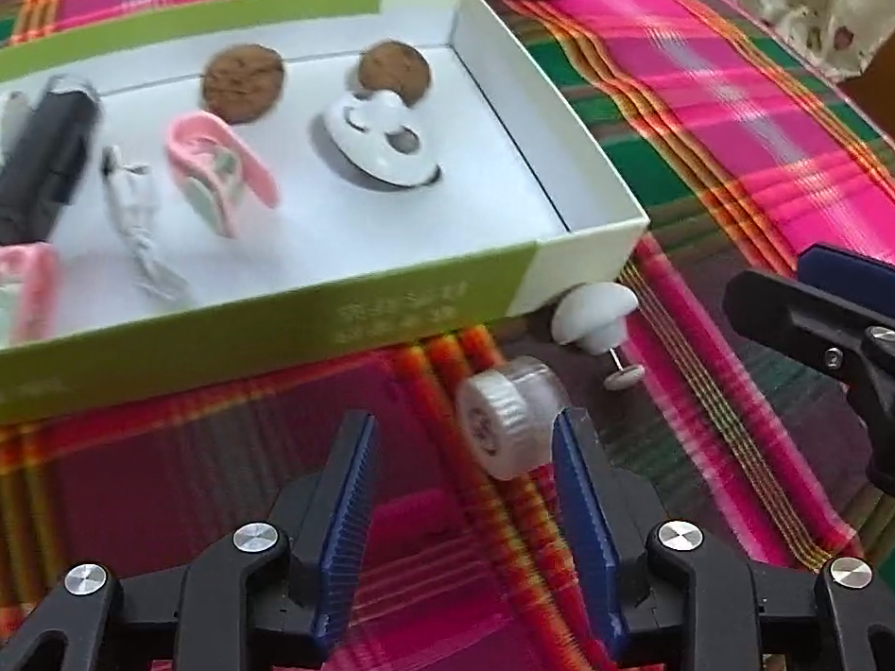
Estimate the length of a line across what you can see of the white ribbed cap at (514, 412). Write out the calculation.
Physical size ≈ 2.5 cm
Edge pixels: (494, 369), (539, 467)
Size in the image = √((539 − 494)² + (467 − 369)²) = 108 px
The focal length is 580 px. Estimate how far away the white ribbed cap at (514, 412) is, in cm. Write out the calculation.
Depth = focal length × physical size ÷ size in the image = 580 × 2.5 ÷ 108 = 13.4 cm
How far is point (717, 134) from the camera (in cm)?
25.7
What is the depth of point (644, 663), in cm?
6.5
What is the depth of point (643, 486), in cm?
9.1
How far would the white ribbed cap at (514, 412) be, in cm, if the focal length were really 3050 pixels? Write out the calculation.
Depth = focal length × physical size ÷ size in the image = 3050 × 2.5 ÷ 108 = 70.6 cm
